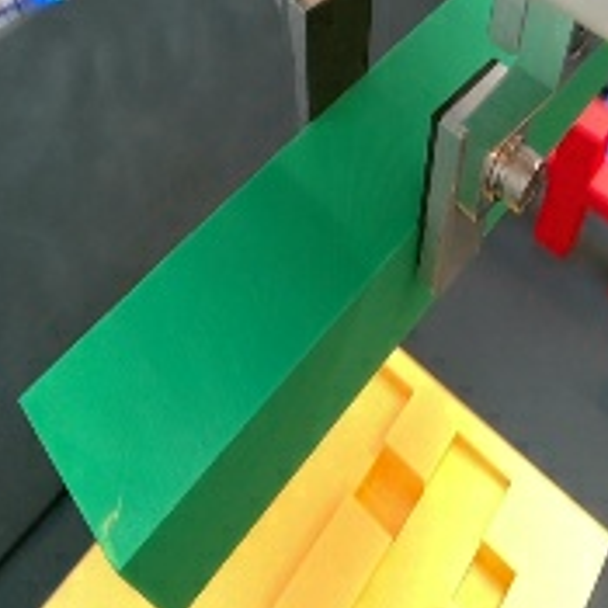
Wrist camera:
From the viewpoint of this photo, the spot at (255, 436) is 12 centimetres away.
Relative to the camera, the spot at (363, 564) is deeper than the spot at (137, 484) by 19 centimetres.
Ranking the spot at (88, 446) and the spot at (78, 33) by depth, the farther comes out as the spot at (78, 33).
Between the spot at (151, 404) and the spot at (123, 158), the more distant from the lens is the spot at (123, 158).
